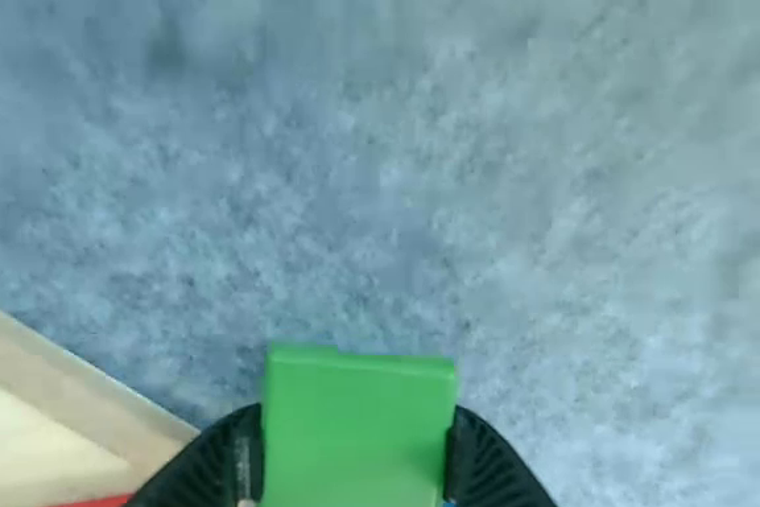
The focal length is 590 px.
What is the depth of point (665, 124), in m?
0.113
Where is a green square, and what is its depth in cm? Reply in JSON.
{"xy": [354, 424], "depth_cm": 10.9}
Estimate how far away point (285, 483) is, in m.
0.112
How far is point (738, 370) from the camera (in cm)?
12.7
